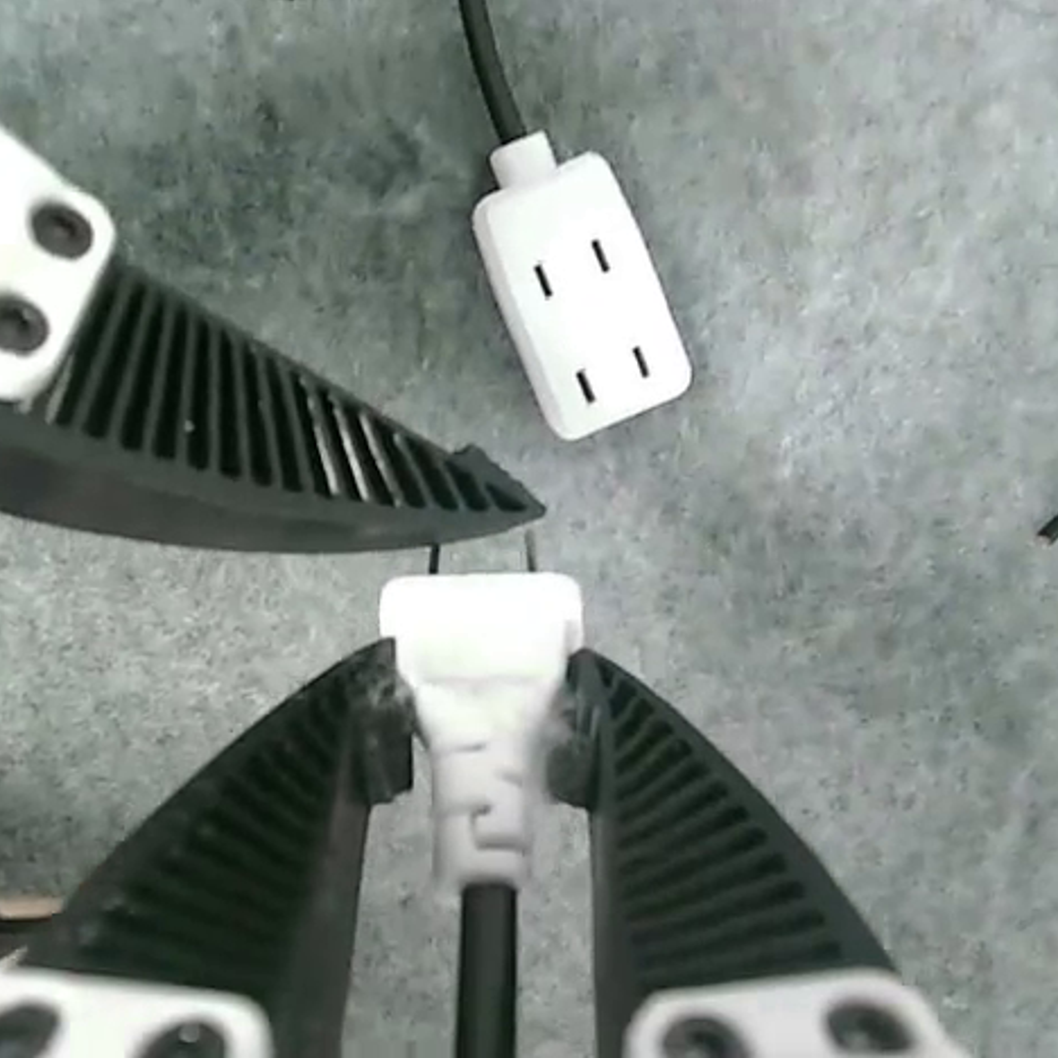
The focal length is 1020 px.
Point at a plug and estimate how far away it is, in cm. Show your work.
Pixel: (482, 629)
Endpoints: (481, 575), (489, 883)
Span in the image = sqrt((489 - 481)^2 + (883 - 575)^2) = 308 px
True span ≈ 3.6 cm
Depth = focal length * true span / span in the image = 1020 * 3.6 / 308 = 11.9 cm
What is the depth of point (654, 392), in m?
0.20
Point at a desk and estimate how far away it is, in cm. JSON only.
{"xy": [885, 426], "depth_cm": 22.7}
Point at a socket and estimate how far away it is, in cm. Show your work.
Pixel: (579, 290)
Endpoints: (517, 141), (629, 416)
Span in the image = sqrt((629 - 517)^2 + (416 - 141)^2) = 297 px
True span ≈ 5.7 cm
Depth = focal length * true span / span in the image = 1020 * 5.7 / 297 = 19.6 cm
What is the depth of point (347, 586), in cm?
22.8
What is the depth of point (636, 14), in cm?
20.2
